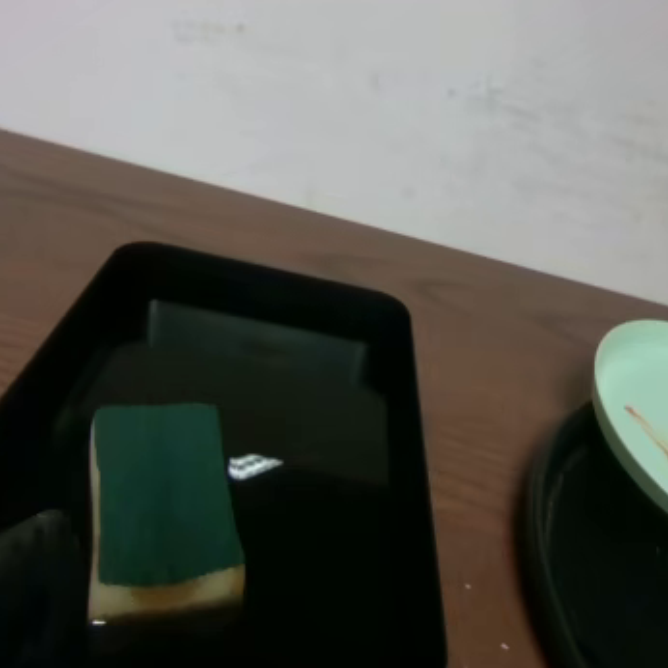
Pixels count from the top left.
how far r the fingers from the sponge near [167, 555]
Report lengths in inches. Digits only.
7.5
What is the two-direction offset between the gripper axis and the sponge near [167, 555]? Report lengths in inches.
3.4 left, then 4.8 down
